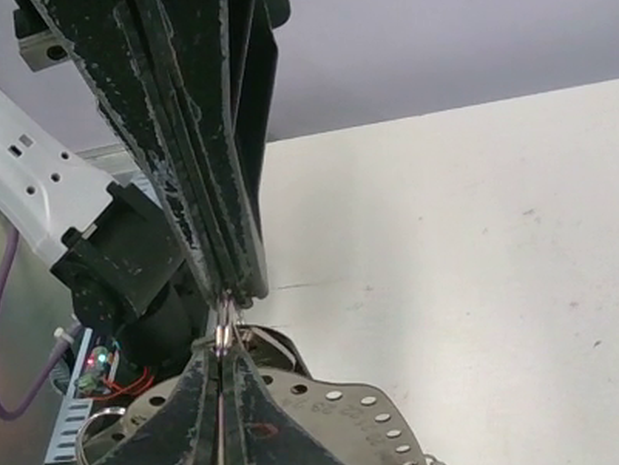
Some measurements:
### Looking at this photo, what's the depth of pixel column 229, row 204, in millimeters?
151 mm

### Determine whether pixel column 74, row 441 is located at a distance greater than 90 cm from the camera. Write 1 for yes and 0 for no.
0

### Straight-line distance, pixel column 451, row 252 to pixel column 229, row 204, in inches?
16.4 in

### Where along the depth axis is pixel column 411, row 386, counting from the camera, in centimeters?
46.5 cm

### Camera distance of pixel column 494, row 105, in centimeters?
67.2 cm

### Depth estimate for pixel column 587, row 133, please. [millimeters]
614 mm

